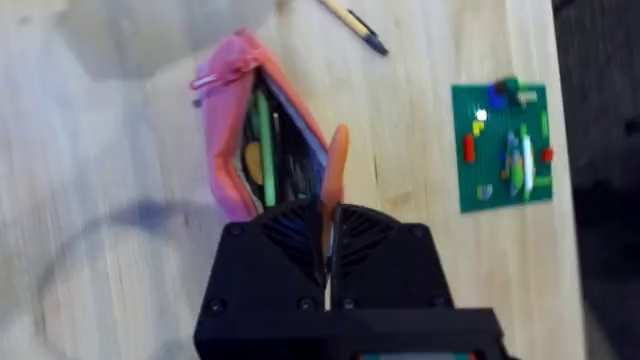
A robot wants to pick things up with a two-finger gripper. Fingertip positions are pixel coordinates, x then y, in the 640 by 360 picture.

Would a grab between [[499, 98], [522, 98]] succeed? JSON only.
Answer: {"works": false, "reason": "too_narrow"}

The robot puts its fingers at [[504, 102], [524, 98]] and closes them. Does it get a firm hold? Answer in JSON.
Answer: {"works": false, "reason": "too_narrow"}

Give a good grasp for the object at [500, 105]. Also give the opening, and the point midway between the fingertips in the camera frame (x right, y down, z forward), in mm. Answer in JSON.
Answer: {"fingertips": [[504, 67], [509, 123]], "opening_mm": 74, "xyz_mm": [241, -106, 484]}

